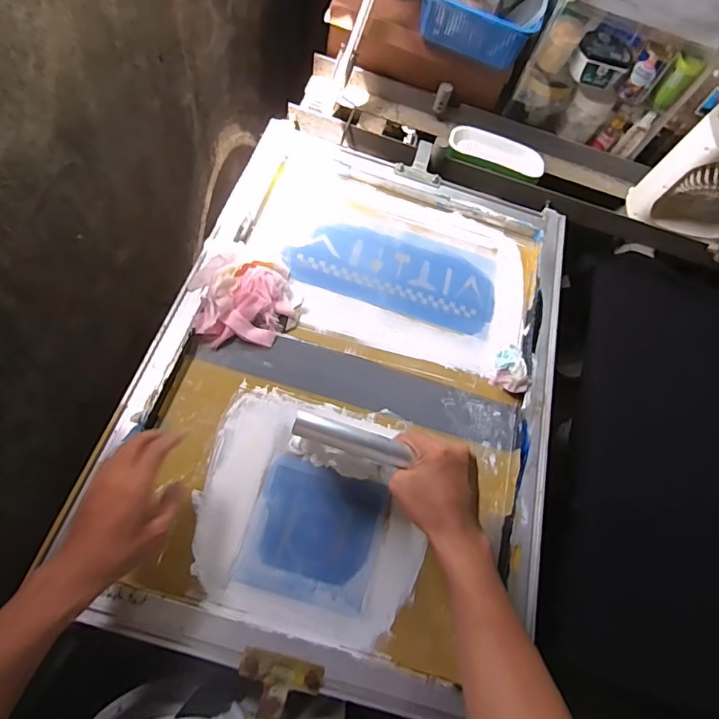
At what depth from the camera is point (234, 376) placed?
65.6 cm

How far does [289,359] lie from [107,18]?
66.8 centimetres

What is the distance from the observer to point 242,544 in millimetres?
583

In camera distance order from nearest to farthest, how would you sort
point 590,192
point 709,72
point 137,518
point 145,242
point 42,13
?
point 137,518 < point 42,13 < point 709,72 < point 590,192 < point 145,242

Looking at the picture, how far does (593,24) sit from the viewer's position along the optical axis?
1037mm

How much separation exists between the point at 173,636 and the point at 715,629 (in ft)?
5.385

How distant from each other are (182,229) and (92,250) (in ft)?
1.032

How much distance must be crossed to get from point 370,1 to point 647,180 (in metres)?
0.603

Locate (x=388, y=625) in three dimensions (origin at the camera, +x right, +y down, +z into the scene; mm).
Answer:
(33, 300, 573)

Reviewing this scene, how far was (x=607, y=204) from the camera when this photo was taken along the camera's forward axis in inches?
39.12

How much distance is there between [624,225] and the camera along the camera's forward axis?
3.087 ft

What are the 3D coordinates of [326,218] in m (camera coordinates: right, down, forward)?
(-0.054, -0.233, 0.787)

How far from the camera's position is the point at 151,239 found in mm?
1169

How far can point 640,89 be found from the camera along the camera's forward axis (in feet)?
2.691

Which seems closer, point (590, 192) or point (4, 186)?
point (4, 186)

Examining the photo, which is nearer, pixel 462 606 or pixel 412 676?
pixel 462 606

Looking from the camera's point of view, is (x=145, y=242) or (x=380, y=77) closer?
(x=380, y=77)

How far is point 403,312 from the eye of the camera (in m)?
0.748

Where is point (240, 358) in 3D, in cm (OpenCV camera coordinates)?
(-16.1, -0.3, 66.6)

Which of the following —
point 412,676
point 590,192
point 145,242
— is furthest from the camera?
point 145,242

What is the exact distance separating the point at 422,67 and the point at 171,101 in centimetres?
60.4

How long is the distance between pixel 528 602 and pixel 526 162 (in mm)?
722

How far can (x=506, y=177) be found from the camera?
2.874ft
